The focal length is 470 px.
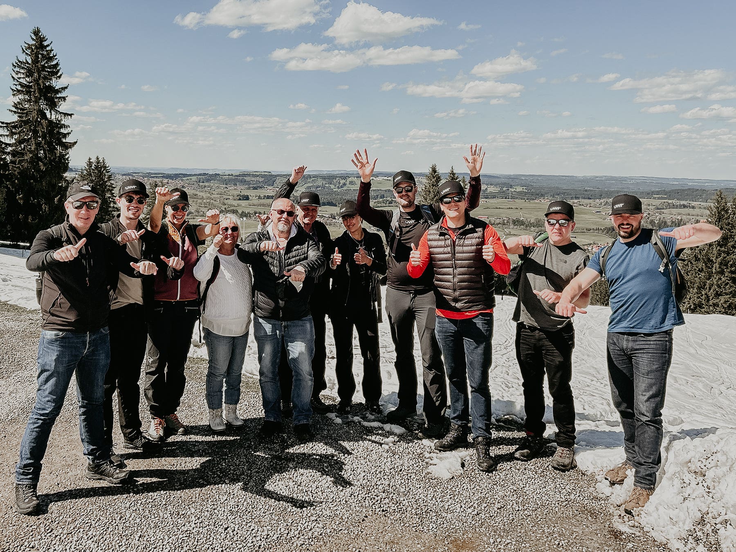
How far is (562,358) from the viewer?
5.16 m

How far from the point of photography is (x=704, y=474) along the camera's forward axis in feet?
14.3

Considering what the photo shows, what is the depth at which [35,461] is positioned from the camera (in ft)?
14.7

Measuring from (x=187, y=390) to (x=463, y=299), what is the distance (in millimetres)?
4873

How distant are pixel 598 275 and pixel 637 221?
620mm

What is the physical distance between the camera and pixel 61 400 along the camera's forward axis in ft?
14.7

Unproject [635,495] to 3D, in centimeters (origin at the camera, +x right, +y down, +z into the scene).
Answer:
(256, 210, 450)

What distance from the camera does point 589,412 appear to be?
7.99 meters

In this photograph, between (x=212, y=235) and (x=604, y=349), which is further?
(x=604, y=349)

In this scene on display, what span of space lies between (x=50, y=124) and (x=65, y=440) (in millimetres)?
39209

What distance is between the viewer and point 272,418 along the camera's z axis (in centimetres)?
595

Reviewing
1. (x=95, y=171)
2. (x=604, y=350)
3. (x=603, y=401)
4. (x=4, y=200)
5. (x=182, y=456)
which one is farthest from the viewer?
(x=95, y=171)

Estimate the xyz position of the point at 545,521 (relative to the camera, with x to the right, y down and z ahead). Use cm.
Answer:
(167, 231, 442)

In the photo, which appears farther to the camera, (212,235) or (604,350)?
(604,350)

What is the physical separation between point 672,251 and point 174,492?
5.37 meters

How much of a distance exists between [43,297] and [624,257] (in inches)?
218

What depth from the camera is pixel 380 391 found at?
6.75m

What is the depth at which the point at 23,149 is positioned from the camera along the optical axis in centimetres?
3622

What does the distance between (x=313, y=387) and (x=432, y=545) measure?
122 inches

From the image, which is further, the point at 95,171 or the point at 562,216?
the point at 95,171

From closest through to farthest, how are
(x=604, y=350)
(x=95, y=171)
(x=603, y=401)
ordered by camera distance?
(x=603, y=401), (x=604, y=350), (x=95, y=171)

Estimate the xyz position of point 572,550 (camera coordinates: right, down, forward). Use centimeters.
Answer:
(176, 236, 404)

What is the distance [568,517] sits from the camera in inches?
176
